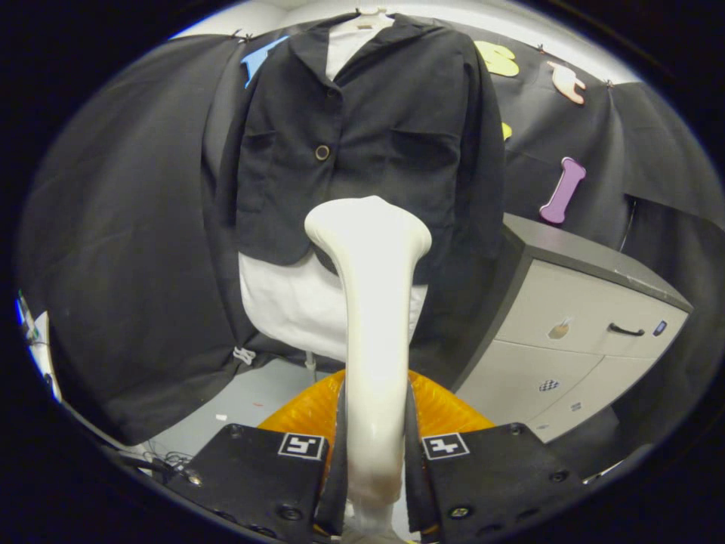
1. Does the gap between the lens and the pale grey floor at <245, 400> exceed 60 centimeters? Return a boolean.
True
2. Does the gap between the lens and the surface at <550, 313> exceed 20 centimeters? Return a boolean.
True
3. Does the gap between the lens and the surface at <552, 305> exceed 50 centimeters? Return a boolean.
False
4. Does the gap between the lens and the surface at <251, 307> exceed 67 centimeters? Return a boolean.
False
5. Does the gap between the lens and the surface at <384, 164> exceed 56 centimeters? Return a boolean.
False
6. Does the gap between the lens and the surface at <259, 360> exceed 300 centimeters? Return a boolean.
False
